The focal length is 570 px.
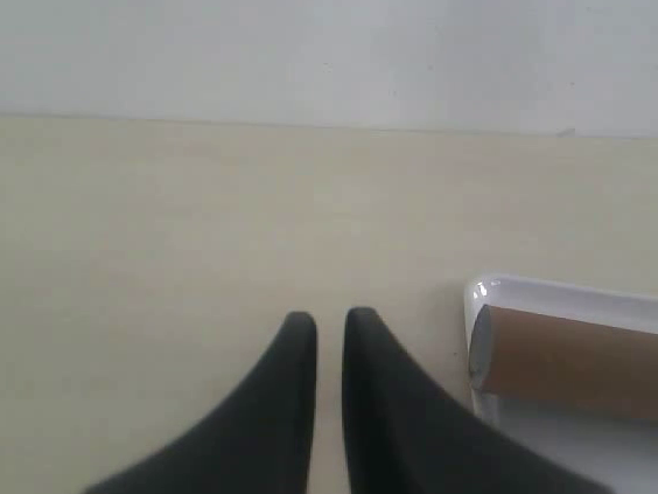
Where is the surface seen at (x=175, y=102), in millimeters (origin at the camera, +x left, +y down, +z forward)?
(169, -160, 630)

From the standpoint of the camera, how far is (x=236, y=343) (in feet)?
1.200

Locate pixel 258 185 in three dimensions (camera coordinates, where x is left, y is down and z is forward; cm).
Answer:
(6.6, -5.8, 53.7)

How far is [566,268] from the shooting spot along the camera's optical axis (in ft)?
1.485

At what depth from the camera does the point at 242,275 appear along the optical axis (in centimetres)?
42.3

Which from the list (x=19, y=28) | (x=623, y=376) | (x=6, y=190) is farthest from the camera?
(x=19, y=28)

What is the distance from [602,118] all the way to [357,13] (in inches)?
12.47

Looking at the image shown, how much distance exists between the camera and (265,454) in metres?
0.065

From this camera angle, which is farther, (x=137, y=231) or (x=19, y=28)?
(x=19, y=28)

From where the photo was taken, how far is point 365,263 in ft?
1.459

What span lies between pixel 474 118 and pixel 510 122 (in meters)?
0.044

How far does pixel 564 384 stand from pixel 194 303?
0.773 feet

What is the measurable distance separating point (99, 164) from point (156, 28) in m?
0.153

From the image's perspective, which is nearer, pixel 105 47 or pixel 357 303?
pixel 357 303

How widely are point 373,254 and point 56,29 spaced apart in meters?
0.403

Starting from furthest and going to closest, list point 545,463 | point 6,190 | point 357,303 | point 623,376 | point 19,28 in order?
point 19,28 → point 6,190 → point 357,303 → point 623,376 → point 545,463

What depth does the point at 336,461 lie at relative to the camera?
0.998ft

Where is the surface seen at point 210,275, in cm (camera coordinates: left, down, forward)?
(8.7, 2.0, 42.1)

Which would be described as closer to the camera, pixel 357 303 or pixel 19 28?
pixel 357 303

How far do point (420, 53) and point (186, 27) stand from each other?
0.247 m

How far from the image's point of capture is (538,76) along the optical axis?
25.07 inches

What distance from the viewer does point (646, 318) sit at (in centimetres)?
40.8

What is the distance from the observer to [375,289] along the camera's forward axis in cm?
41.9
